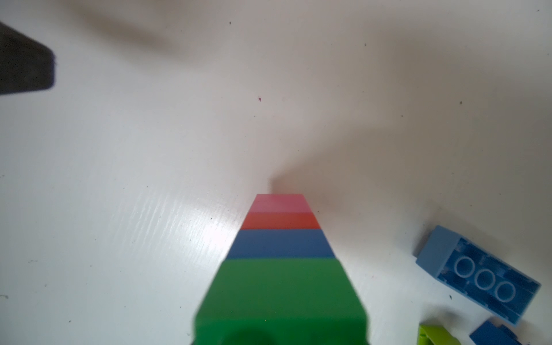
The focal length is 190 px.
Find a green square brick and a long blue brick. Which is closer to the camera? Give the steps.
Green square brick: at (273, 301), depth: about 4.8 cm
Long blue brick: at (457, 262), depth: about 12.6 cm
Depths: 4.8 < 12.6
Closer to the camera: green square brick
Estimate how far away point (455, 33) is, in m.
0.142
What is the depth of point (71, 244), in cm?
14.0
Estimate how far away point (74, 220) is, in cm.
13.9
